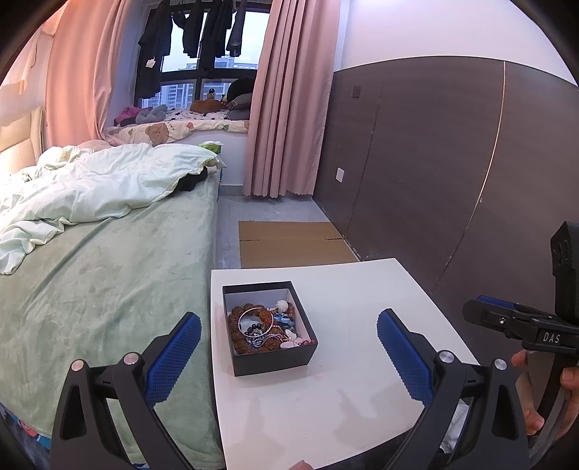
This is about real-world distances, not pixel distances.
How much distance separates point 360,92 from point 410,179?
0.771m

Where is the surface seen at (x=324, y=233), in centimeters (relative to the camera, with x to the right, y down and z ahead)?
(24.2, -10.4, 155.1)

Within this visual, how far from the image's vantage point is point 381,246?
3.711 ft

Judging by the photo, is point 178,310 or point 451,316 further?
point 451,316

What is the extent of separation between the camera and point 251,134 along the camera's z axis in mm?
1524

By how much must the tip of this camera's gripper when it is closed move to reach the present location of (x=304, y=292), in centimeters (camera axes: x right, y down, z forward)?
(2.9, 5.0, 28.5)

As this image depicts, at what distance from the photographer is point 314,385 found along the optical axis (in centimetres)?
26.0

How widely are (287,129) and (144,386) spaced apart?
1778 mm

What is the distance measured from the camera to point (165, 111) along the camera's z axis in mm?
1733

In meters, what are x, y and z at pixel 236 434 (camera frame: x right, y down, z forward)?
(-0.063, 0.219, 0.187)

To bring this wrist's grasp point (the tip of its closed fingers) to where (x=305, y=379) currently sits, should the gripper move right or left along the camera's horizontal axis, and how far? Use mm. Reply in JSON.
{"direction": "right", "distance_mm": 22}

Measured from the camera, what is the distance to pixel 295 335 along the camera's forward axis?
30.3 cm

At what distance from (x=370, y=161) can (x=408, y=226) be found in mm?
486

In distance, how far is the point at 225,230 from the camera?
1.419 metres

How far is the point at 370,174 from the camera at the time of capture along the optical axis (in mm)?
1183

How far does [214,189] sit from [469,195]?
0.999m

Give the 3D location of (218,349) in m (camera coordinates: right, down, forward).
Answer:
(-0.103, 0.146, 0.287)

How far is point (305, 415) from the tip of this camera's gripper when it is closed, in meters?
0.199

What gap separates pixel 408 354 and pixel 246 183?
181.3 centimetres

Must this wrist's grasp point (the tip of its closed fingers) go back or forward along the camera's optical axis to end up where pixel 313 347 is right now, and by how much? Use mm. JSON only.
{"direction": "forward", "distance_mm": 129}

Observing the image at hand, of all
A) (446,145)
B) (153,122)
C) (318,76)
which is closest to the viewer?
(446,145)

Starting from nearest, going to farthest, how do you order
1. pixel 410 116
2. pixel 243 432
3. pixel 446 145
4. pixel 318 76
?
1. pixel 243 432
2. pixel 446 145
3. pixel 410 116
4. pixel 318 76

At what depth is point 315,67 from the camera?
50.94 inches

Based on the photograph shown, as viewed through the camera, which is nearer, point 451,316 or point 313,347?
point 313,347

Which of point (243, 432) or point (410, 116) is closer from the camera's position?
point (243, 432)

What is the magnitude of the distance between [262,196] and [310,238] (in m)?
0.739

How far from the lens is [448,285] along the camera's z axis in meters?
0.699
